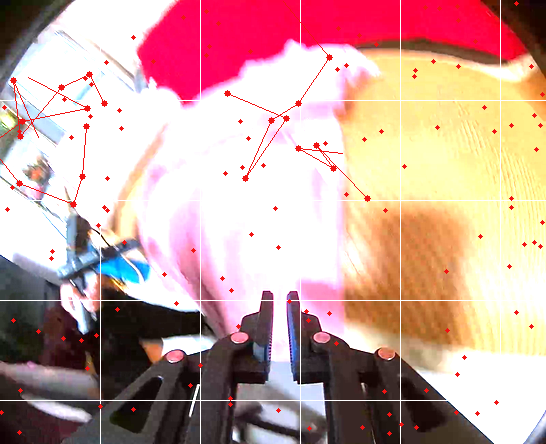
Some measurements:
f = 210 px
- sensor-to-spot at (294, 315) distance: 10 cm
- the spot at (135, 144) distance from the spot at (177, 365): 74 cm
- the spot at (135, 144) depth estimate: 54 cm
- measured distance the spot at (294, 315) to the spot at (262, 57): 63 cm
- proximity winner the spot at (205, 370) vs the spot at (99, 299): the spot at (205, 370)
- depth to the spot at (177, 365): 6 cm
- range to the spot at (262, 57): 42 cm
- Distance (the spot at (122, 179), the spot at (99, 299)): 40 cm
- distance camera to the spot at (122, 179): 52 cm
